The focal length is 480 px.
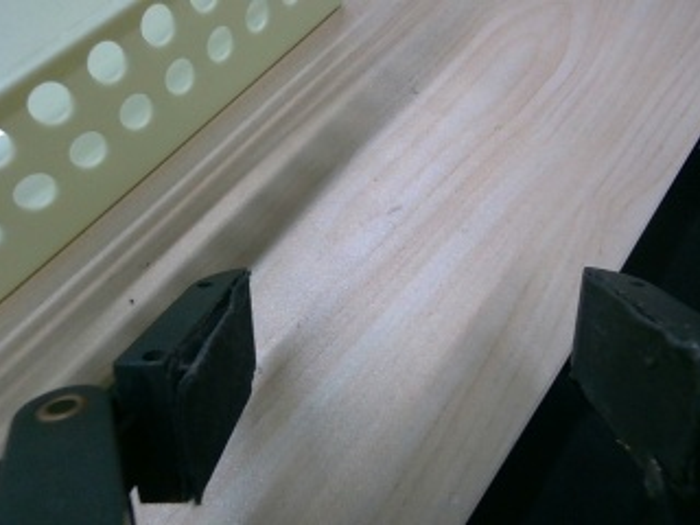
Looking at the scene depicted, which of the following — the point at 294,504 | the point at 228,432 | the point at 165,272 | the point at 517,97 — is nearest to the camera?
the point at 228,432

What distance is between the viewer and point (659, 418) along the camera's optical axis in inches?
2.64

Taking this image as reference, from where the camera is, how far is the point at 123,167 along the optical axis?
0.129m

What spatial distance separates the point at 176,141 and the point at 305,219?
44 mm

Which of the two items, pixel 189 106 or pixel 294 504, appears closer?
pixel 294 504

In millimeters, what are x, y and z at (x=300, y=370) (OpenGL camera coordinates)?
(-12, -26, -116)

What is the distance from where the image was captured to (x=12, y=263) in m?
0.119

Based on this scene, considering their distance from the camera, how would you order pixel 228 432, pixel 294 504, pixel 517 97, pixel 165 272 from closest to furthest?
pixel 228 432
pixel 294 504
pixel 165 272
pixel 517 97

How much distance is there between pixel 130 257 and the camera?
131 millimetres

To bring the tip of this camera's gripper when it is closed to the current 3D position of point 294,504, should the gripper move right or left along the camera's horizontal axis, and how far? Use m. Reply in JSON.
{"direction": "left", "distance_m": 0.028}

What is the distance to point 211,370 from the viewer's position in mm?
76

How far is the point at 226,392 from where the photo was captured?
82 mm

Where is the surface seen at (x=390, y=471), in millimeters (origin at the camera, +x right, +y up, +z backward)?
(9, -47, -106)

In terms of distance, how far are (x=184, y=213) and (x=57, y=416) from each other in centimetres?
8.1

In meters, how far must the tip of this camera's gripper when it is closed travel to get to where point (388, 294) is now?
0.012

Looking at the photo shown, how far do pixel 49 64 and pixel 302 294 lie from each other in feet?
0.239

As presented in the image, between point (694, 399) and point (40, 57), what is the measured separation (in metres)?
0.127

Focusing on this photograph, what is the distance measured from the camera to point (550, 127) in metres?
0.145

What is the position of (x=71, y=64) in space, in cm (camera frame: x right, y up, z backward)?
(-5.8, 4.1, -10.1)

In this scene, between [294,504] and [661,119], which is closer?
[294,504]

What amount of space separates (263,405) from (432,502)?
44 mm

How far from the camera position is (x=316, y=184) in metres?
0.138

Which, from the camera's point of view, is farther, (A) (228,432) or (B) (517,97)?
(B) (517,97)

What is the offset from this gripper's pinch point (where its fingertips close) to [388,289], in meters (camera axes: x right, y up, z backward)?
(-0.006, 0.000, -0.011)

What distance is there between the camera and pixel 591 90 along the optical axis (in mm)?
150

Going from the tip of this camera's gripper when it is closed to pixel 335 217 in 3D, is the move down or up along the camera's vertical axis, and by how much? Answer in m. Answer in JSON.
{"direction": "up", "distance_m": 0.020}
